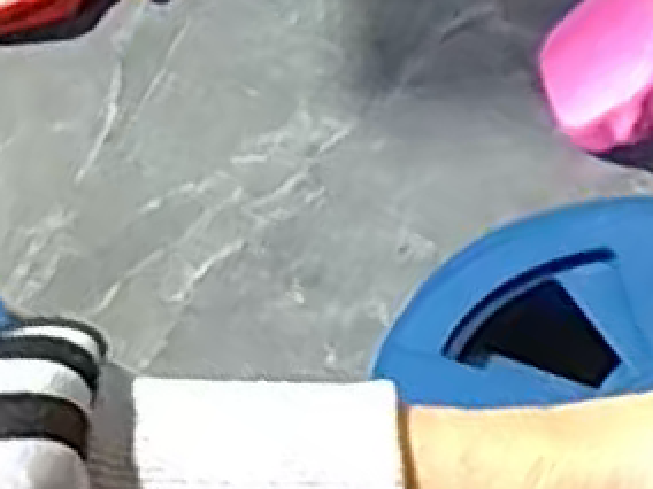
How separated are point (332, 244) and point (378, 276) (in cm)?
4.1

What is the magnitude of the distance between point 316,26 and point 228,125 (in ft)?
0.415

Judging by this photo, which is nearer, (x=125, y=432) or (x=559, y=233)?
(x=125, y=432)

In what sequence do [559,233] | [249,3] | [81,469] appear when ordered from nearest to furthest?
[81,469] → [559,233] → [249,3]

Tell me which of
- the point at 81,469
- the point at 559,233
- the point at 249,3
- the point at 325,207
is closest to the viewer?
the point at 81,469

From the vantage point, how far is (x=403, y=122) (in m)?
1.039

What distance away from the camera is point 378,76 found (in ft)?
3.534

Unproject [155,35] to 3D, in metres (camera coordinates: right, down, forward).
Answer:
(-0.129, -0.159, 1.113)

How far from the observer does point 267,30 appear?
3.646ft

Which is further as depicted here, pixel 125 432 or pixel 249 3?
pixel 249 3

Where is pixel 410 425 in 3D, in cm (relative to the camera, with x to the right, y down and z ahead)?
(1.5, 3.2, 26.8)

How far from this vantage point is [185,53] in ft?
3.605

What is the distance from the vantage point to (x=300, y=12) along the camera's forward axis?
3.695 feet

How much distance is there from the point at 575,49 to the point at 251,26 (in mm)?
241

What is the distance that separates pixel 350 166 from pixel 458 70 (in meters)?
0.129

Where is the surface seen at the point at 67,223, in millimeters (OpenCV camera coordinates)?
(-171, -14, 974)

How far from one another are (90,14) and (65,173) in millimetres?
174

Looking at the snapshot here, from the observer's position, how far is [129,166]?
1014mm

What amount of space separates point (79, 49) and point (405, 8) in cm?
24.9

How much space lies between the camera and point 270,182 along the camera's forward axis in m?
1.004

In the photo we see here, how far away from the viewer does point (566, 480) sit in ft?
0.852

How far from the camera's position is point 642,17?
101.5cm

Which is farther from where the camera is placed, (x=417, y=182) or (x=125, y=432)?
(x=417, y=182)
